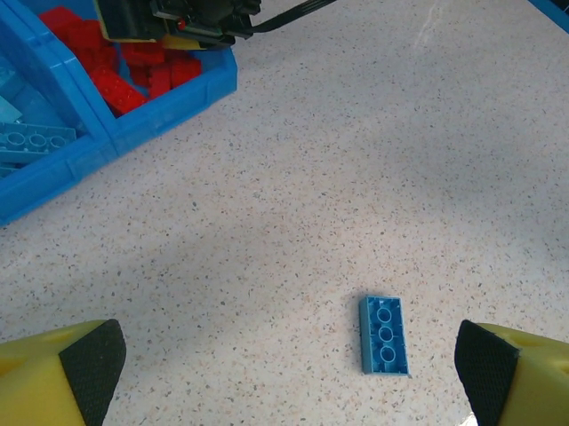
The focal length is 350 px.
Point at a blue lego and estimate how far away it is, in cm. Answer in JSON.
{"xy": [384, 352], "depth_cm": 29.2}
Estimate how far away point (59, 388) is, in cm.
6.8
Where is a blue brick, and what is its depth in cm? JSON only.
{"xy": [24, 142], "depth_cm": 31.7}
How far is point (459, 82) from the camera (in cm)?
49.8
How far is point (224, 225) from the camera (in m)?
0.344
